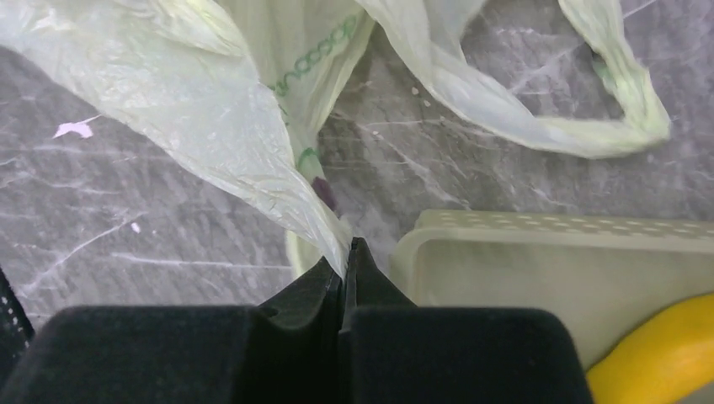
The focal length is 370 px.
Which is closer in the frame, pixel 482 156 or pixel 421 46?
pixel 421 46

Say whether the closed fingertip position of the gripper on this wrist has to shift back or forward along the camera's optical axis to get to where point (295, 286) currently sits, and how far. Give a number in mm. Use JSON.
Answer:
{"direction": "back", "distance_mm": 55}

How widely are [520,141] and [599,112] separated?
0.050m

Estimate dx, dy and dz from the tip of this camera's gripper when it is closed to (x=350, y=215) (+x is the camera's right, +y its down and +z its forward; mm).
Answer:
(-3, -8, 100)

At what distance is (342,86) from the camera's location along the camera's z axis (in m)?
0.218

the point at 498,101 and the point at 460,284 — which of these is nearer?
the point at 498,101

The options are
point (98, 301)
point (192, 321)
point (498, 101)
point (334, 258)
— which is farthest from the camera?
point (98, 301)

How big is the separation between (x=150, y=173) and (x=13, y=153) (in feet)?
0.379

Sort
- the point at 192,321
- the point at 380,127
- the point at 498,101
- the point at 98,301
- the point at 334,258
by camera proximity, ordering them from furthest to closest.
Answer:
the point at 98,301, the point at 380,127, the point at 498,101, the point at 334,258, the point at 192,321

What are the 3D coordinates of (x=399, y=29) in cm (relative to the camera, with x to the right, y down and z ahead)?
(1.9, -9.0, 19.3)

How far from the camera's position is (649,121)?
0.206 metres

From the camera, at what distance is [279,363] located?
0.146 feet

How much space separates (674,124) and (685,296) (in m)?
0.107

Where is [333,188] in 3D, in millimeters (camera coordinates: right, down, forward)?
(-20, -8, 247)

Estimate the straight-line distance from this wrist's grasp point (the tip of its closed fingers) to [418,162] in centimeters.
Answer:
10.5

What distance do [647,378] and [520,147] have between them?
149 millimetres

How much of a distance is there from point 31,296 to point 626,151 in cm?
45.2

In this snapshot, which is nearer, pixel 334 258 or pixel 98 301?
pixel 334 258

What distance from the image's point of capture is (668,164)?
215 mm

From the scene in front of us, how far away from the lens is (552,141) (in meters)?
0.212

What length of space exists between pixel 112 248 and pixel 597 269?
347 mm

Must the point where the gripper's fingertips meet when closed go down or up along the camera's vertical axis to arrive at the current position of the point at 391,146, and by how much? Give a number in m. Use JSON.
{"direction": "up", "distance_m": 0.054}

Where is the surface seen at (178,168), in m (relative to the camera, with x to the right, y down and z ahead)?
(-0.133, -0.023, 0.260)

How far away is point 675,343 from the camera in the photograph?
20.2 centimetres

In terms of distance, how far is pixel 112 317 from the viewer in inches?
1.31

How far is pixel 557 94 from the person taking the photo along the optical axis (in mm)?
217

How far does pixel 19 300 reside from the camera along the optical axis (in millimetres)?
303
